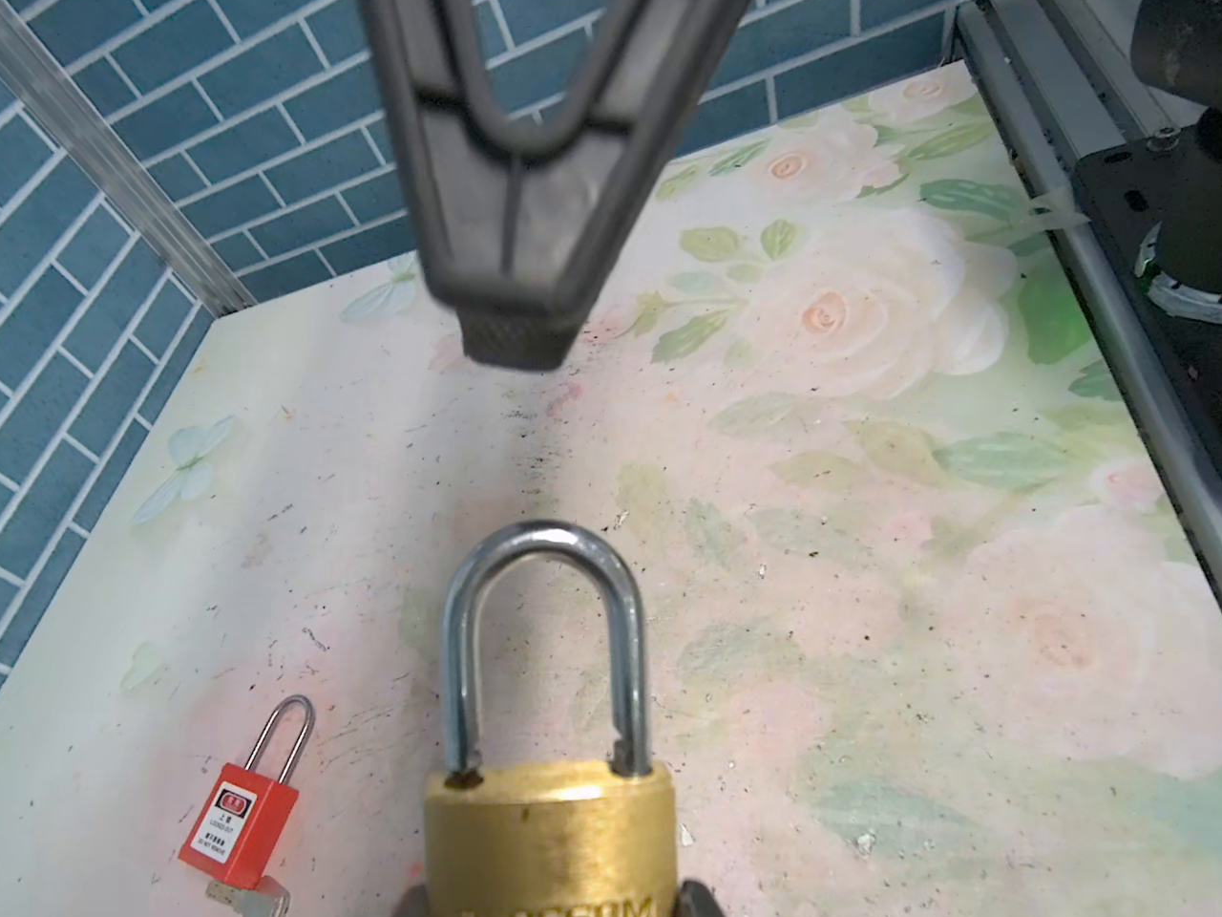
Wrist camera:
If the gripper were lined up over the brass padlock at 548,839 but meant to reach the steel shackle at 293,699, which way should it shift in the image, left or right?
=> left
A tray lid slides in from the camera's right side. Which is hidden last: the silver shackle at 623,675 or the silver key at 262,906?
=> the silver key
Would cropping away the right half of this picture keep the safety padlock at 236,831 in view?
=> yes
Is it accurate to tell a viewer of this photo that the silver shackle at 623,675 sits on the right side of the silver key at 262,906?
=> yes
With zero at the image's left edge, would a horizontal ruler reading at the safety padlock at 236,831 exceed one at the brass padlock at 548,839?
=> no
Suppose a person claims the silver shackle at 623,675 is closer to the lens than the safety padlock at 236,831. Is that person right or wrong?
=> right
